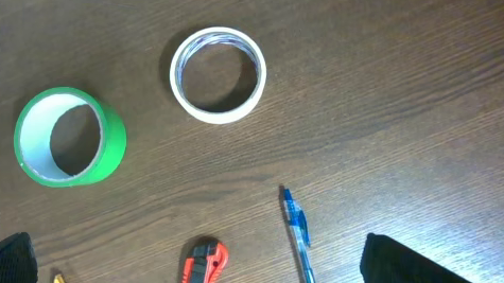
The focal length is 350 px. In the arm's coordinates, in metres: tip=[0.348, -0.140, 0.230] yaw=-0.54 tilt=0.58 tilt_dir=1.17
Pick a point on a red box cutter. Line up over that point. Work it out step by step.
Red box cutter: pixel (208, 259)
Going straight down, the gripper lands at: (225, 198)
Gap right in the image ~ -0.016 m
Gap up in the image ~ -0.054 m
Image right, in the arm's axes = (cos(yaw), sin(yaw)) = (cos(-0.54), sin(-0.54)) = (0.858, -0.514)
Image up, in the arm's axes = (-sin(yaw), cos(yaw)) = (0.514, 0.858)
Move = gap right * image right + gap up * image up = -0.016 * (0.858, -0.514) + (-0.054) * (0.514, 0.858) = (-0.041, -0.038) m
Goal = tip + move = (0.348, -0.140) + (-0.041, -0.038) = (0.307, -0.178) m
Length of the move = sqrt((-0.041)**2 + (-0.038)**2) = 0.056 m
Lined up before the move (within 0.02 m)? 0.056 >= 0.02, so no
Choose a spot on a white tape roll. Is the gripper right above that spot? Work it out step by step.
White tape roll: pixel (218, 35)
Going straight down, the gripper lands at: (225, 198)
Gap right in the image ~ -0.007 m
Gap up in the image ~ 0.158 m
Image right, in the arm's axes = (cos(yaw), sin(yaw)) = (cos(-0.54), sin(-0.54)) = (0.858, -0.514)
Image up, in the arm's axes = (-sin(yaw), cos(yaw)) = (0.514, 0.858)
Move = gap right * image right + gap up * image up = -0.007 * (0.858, -0.514) + 0.158 * (0.514, 0.858) = (0.075, 0.139) m
Goal = tip + move = (0.348, -0.140) + (0.075, 0.139) = (0.423, -0.001) m
Length of the move = sqrt(0.075**2 + 0.139**2) = 0.158 m
Lined up (within 0.02 m)? 0.158 >= 0.02, so no
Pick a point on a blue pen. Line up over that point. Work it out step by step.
Blue pen: pixel (293, 210)
Going straight down, the gripper lands at: (225, 198)
Gap right in the image ~ 0.062 m
Gap up in the image ~ -0.008 m
Image right, in the arm's axes = (cos(yaw), sin(yaw)) = (cos(-0.54), sin(-0.54)) = (0.858, -0.514)
Image up, in the arm's axes = (-sin(yaw), cos(yaw)) = (0.514, 0.858)
Move = gap right * image right + gap up * image up = 0.062 * (0.858, -0.514) + (-0.008) * (0.514, 0.858) = (0.049, -0.039) m
Goal = tip + move = (0.348, -0.140) + (0.049, -0.039) = (0.397, -0.179) m
Length of the move = sqrt(0.049**2 + (-0.039)**2) = 0.063 m
Lined up before the move (within 0.02 m)? 0.063 >= 0.02, so no
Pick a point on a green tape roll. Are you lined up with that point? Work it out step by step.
Green tape roll: pixel (57, 100)
Going straight down, the gripper lands at: (225, 198)
Gap right in the image ~ -0.157 m
Gap up in the image ~ 0.091 m
Image right, in the arm's axes = (cos(yaw), sin(yaw)) = (cos(-0.54), sin(-0.54)) = (0.858, -0.514)
Image up, in the arm's axes = (-sin(yaw), cos(yaw)) = (0.514, 0.858)
Move = gap right * image right + gap up * image up = -0.157 * (0.858, -0.514) + 0.091 * (0.514, 0.858) = (-0.088, 0.159) m
Goal = tip + move = (0.348, -0.140) + (-0.088, 0.159) = (0.260, 0.019) m
Length of the move = sqrt((-0.088)**2 + 0.159**2) = 0.182 m
Lined up (within 0.02 m)? 0.182 >= 0.02, so no
